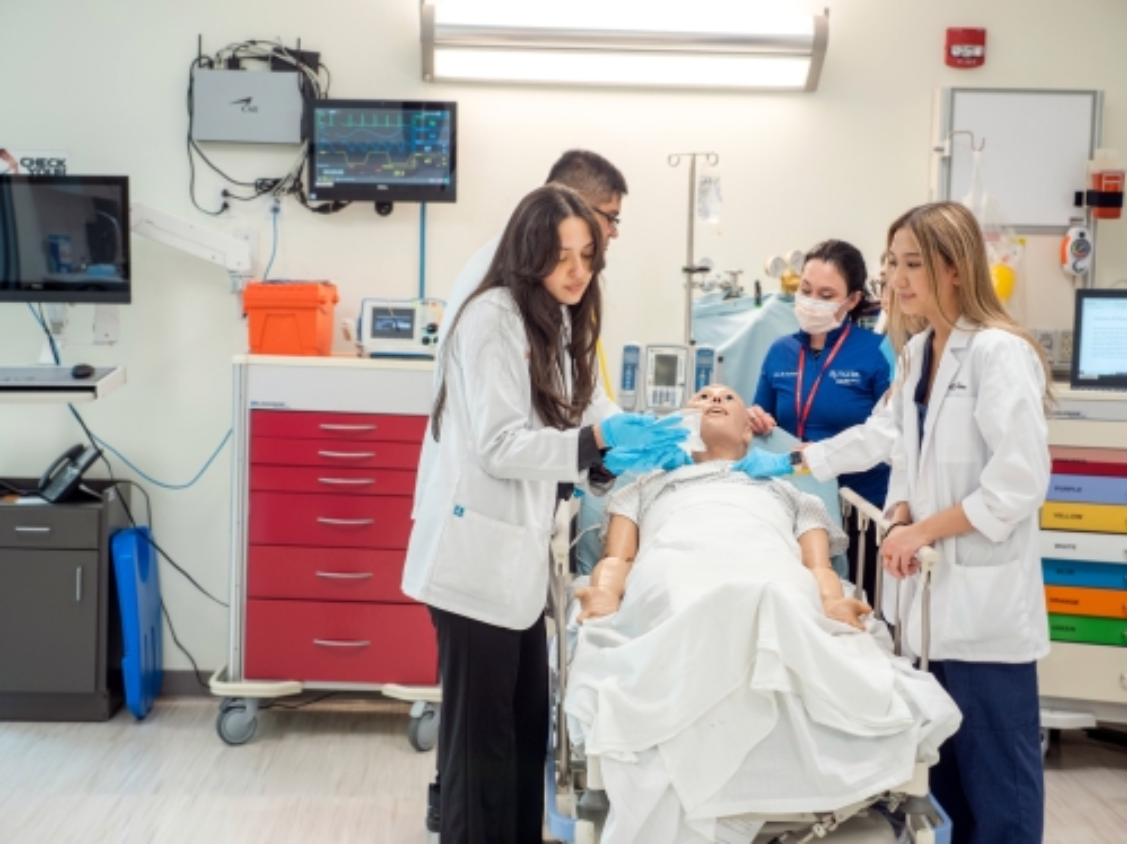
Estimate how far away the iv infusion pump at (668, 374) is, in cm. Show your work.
Edges: (620, 377), (718, 377)
Physical span parallel to the image plane ≈ 27.4 cm
Span in the image = 718 − 620 = 98 px
Focal length ≈ 1180 px
Distance from the camera = focal length × physical span ÷ span in the image = 1180 × 27.4 ÷ 98 = 329.9 cm
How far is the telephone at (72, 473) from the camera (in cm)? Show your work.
Edges: (90, 446), (50, 502)
Physical span parallel to the image plane ≈ 22.0 cm
Span in the image = √((90 − 50)² + (502 − 446)²) = 69 px
Distance from the camera = focal length × physical span ÷ span in the image = 1180 × 22.0 ÷ 69 = 376.2 cm
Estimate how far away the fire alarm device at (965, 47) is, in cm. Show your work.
Edges: (944, 47), (985, 47)
Physical span parallel to the image plane ≈ 13.7 cm
Span in the image = 985 − 944 = 41 px
Distance from the camera = focal length × physical span ÷ span in the image = 1180 × 13.7 ÷ 41 = 394.3 cm
